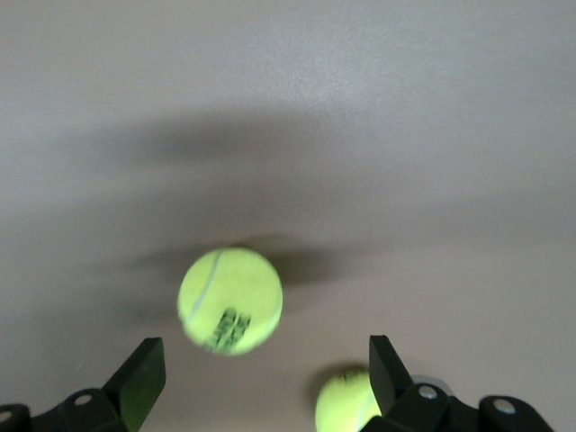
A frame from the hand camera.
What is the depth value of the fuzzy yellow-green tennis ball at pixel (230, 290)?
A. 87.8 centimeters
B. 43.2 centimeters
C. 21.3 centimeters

C. 21.3 centimeters

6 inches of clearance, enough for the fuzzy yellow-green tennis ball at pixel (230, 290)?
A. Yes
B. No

A. Yes

